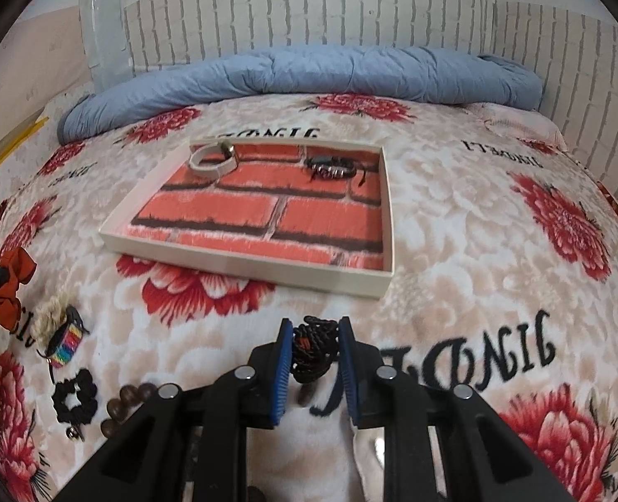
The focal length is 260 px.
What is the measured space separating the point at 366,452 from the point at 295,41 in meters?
1.30

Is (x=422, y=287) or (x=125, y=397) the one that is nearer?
(x=125, y=397)

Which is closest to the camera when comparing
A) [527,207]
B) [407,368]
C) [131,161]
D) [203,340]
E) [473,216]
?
[407,368]

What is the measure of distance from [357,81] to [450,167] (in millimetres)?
474

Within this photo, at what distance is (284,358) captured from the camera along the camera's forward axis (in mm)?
87

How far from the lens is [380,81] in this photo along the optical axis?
2.079 feet

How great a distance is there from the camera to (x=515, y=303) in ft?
0.64

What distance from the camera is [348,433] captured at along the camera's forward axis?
0.14 metres

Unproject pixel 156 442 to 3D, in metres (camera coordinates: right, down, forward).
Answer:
(-0.038, 0.047, 0.041)

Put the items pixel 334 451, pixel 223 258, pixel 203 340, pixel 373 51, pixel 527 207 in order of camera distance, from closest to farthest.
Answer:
pixel 334 451, pixel 203 340, pixel 223 258, pixel 527 207, pixel 373 51

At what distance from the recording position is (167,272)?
0.782 feet

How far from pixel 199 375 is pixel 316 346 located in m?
0.12

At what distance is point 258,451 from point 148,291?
183mm

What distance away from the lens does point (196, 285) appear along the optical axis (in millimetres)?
228

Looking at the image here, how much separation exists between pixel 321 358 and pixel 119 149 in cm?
73.3

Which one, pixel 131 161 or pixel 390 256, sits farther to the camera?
pixel 131 161

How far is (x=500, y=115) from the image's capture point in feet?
1.81

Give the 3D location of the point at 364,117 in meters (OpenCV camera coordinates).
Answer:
(0.123, -0.302, 0.509)

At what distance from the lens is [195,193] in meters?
0.33

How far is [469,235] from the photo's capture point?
258mm

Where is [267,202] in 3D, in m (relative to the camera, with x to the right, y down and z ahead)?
(-0.051, -0.059, 0.305)

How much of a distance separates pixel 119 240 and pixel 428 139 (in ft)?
1.80

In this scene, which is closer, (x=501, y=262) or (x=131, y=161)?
(x=501, y=262)
